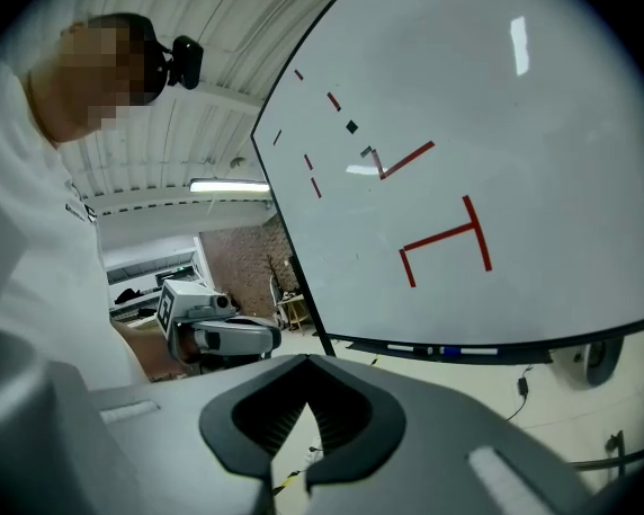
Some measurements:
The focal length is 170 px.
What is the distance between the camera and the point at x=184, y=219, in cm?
It's roughly 242.6 cm from the lens.
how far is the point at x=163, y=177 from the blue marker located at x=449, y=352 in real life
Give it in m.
I'd say 3.198 m.
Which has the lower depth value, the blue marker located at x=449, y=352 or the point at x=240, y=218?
The blue marker located at x=449, y=352.
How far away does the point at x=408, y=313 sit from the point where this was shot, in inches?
It's 13.4 in away.
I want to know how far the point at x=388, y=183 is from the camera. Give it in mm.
It's 309 mm away.
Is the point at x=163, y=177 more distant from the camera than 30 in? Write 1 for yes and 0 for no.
1
